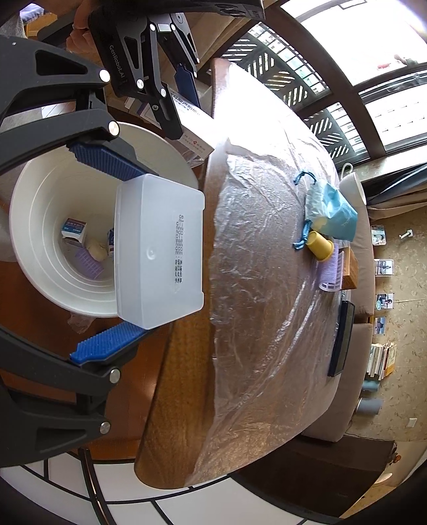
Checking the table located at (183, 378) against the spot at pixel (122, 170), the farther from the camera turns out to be the table located at (183, 378).
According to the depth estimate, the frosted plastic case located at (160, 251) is 0.109 m from the camera.
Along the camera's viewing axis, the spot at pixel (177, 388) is 0.135 m out.
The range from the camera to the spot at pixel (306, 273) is 0.257 m.
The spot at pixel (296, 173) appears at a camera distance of 0.293 m.
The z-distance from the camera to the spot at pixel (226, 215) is 0.189 m.
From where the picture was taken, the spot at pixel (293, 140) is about 0.329 m away.
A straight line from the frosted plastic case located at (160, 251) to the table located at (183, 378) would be 0.106 m long.
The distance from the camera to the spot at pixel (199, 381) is 0.145 m.
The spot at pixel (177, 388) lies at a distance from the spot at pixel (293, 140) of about 0.430 m.
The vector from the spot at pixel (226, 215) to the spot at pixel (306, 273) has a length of 0.153 m.
